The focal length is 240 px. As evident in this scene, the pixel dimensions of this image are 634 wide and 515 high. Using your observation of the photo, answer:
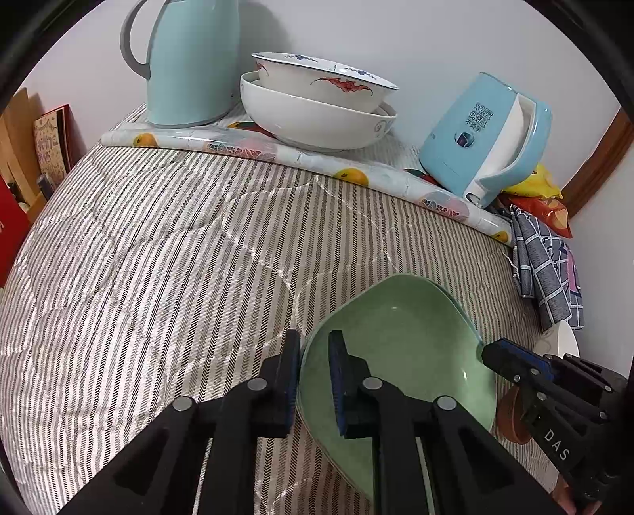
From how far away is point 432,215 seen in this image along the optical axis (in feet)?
0.899

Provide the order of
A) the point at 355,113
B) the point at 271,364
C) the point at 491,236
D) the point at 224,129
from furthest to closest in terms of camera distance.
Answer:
the point at 491,236, the point at 224,129, the point at 355,113, the point at 271,364

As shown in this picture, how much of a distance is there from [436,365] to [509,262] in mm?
261

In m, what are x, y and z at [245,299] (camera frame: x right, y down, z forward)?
(-0.048, 0.017, 0.166)

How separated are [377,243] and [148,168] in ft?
0.841

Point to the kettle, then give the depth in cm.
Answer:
(476, 135), 22.6 cm

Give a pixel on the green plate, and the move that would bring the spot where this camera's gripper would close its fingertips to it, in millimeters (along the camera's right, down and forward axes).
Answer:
[400, 345], offset (61, 14, 27)

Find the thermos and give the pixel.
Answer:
(190,67)

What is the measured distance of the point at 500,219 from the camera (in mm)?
278

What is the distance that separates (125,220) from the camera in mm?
169

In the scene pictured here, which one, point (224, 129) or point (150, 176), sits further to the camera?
point (224, 129)

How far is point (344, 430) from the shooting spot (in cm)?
6.5

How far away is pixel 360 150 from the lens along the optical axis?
0.302 m

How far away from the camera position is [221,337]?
0.492 ft

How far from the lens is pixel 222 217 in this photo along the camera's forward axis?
0.641ft

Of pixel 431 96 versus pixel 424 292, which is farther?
pixel 431 96

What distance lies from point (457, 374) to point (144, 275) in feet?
0.820

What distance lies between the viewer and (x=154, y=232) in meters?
0.171

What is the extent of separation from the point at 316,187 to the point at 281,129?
7.1 cm

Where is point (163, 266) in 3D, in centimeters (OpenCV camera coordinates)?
(-11.4, -0.7, 16.1)
